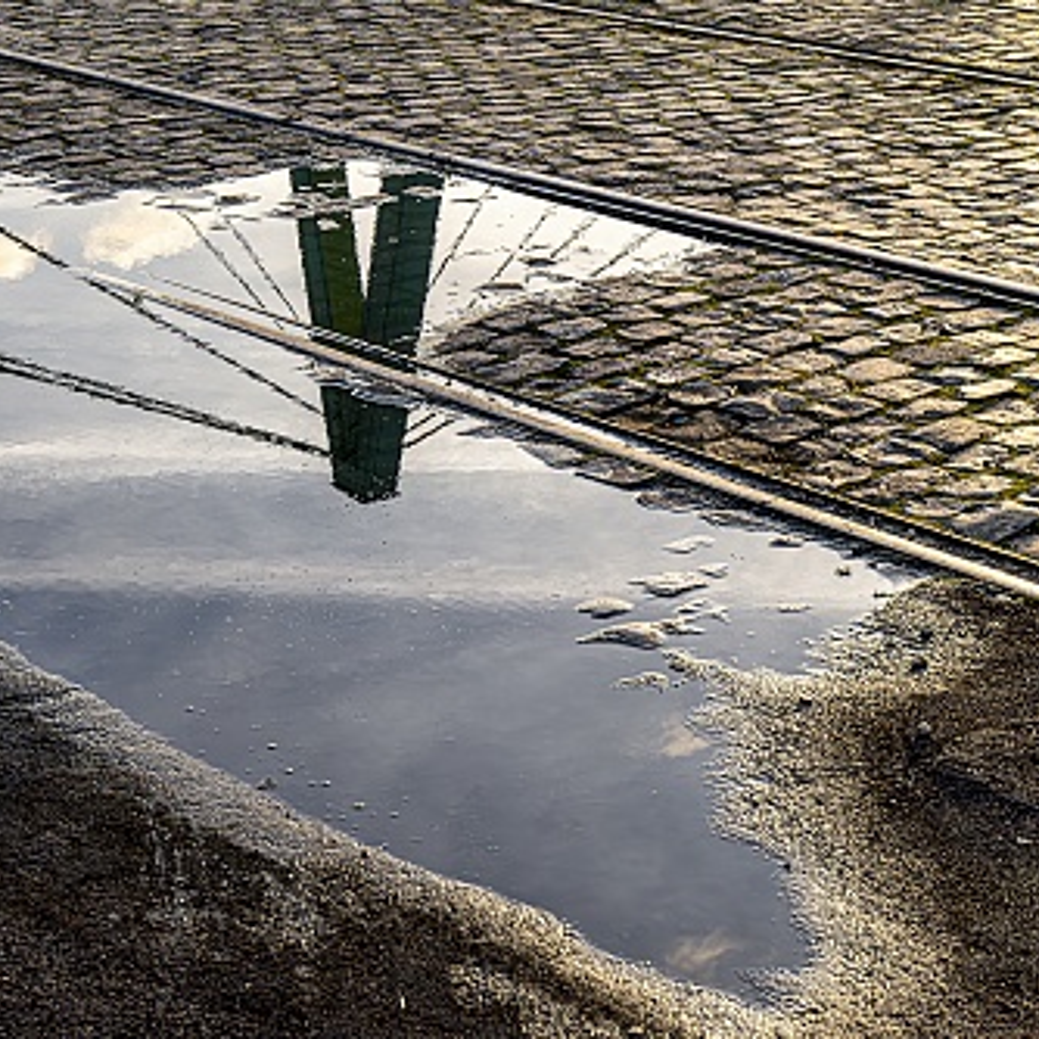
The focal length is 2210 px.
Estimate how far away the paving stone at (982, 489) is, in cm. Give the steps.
Edges: (937, 488), (1013, 488)
Physical size: about 21.8 cm
Apparent size = 1013 - 937 = 76 px
Depth = focal length * physical size / apparent size = 2210 * 21.8 / 76 = 633.9 cm
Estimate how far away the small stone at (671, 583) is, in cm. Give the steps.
Edges: (638, 587), (712, 577)
Physical size: about 19.3 cm
Apparent size = sqrt((712 - 638)^2 + (587 - 577)^2) = 75 px
Depth = focal length * physical size / apparent size = 2210 * 19.3 / 75 = 568.7 cm
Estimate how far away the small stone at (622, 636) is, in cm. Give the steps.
Edges: (577, 638), (667, 638)
Physical size: about 22.5 cm
Apparent size = 667 - 577 = 90 px
Depth = focal length * physical size / apparent size = 2210 * 22.5 / 90 = 552.5 cm
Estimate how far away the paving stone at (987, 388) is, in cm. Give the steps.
Edges: (959, 394), (1017, 384)
Physical size: about 19.1 cm
Apparent size = sqrt((1017 - 959)^2 + (394 - 384)^2) = 59 px
Depth = focal length * physical size / apparent size = 2210 * 19.1 / 59 = 715.4 cm
